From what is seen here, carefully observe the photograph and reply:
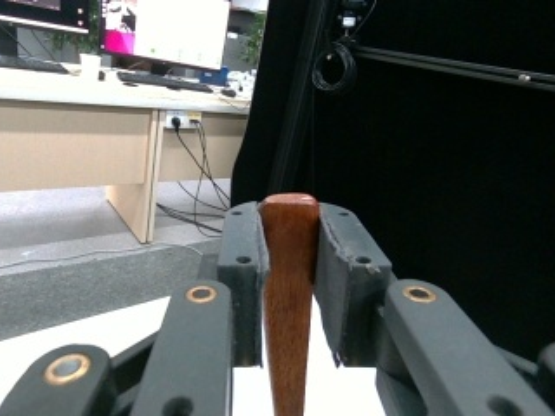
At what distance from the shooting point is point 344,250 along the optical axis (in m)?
0.081

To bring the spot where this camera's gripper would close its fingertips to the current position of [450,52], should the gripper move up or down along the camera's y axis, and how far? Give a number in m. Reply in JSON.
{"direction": "up", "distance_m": 0.481}

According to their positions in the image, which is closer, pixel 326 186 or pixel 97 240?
pixel 326 186

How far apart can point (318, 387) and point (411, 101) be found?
108.7cm

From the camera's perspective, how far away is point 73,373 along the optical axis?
0.052 metres

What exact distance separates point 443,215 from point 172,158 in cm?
116.3

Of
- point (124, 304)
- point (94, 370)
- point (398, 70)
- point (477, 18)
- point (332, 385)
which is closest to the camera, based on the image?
point (94, 370)

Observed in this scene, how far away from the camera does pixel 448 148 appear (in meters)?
1.213

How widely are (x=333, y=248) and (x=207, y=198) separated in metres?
2.397

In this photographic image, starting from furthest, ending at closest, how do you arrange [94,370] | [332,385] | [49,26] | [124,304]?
1. [49,26]
2. [124,304]
3. [332,385]
4. [94,370]

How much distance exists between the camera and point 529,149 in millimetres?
1068

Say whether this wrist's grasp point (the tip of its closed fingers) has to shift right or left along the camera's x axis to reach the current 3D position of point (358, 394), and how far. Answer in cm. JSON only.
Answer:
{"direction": "right", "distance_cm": 8.9}

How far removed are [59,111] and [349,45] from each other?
1.089 metres

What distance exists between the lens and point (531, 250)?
109.4 cm

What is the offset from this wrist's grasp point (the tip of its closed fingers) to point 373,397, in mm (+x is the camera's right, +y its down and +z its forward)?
(106, 209, 319)

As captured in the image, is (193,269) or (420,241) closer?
(420,241)

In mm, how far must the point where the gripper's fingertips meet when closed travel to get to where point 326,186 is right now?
1465

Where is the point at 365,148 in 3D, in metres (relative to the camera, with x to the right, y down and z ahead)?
(0.322, -0.221, 1.414)

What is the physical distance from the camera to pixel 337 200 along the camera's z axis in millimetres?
1539

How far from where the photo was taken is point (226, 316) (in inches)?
2.44

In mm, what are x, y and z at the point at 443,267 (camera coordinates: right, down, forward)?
(547, 199, 1277)

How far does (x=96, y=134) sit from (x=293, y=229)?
5.224ft

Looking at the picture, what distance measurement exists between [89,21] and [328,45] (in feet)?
3.621

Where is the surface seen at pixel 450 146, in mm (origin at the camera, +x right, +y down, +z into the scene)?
(538, -193, 1207)

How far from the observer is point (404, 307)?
0.067 metres

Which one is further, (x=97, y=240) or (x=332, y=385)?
(x=97, y=240)

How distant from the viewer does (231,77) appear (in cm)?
206.1
